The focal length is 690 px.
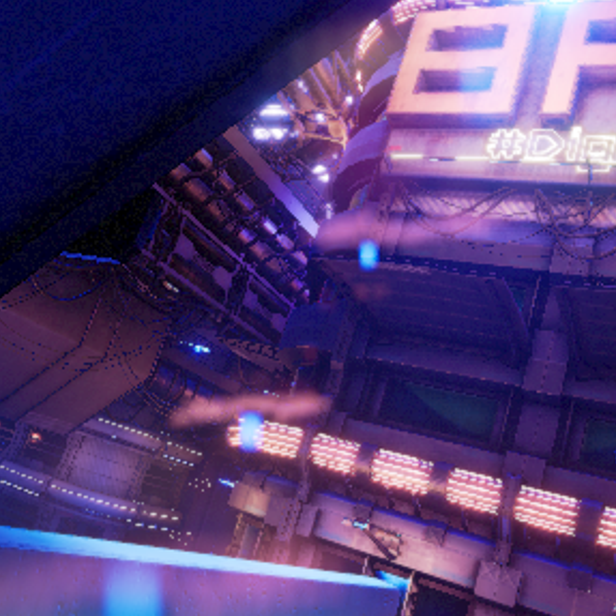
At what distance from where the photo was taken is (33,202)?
9.30 feet

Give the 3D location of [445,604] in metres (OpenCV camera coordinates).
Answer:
(3.17, 6.84, 15.54)

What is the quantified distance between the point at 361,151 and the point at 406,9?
4.56 meters

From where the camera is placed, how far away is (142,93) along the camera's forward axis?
2658mm

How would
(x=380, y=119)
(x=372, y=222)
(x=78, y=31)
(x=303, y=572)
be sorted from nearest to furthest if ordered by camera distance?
(x=78, y=31) → (x=303, y=572) → (x=372, y=222) → (x=380, y=119)

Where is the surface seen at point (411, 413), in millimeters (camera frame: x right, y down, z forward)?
(2678, 2751, 17659)

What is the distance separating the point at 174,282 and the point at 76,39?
24643 mm

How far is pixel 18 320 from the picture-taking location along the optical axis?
2396 centimetres

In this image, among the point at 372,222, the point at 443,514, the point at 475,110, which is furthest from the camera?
the point at 372,222

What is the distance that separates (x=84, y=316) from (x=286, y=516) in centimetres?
1322

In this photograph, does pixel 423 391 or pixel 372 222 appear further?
pixel 372 222

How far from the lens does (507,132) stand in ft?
57.7

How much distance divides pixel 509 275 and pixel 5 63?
1645 centimetres

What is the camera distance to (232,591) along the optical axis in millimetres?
3219

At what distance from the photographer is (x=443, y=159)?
1747cm

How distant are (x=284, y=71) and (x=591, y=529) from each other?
1325 cm

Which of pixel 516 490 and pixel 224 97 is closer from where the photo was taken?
pixel 224 97

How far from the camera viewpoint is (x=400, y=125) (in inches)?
745

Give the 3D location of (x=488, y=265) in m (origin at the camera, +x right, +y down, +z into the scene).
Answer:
(4.63, -1.07, 17.59)

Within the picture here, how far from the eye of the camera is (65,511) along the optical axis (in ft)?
141

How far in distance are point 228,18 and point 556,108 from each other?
15.7 meters

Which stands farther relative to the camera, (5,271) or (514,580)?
(514,580)

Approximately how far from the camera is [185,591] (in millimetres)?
2894
